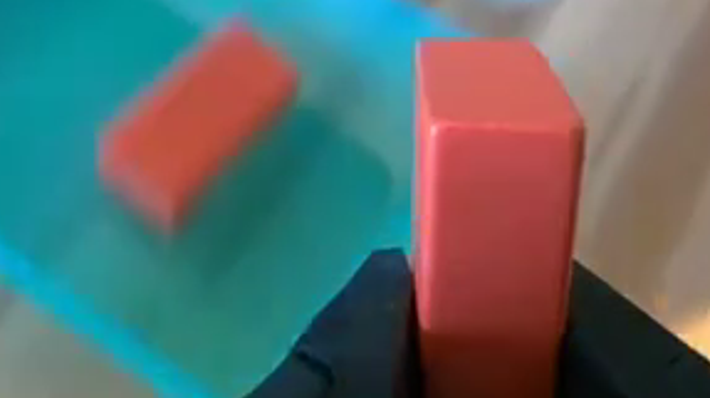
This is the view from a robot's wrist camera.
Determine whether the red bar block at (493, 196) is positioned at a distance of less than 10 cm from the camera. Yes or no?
Yes.
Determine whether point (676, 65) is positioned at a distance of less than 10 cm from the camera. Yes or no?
No.
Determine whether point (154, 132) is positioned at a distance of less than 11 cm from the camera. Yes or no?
No.
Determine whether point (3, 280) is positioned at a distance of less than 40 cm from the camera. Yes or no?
Yes.
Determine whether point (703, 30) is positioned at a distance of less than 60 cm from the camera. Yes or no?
Yes.
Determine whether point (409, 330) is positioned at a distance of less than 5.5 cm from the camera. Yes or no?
No.
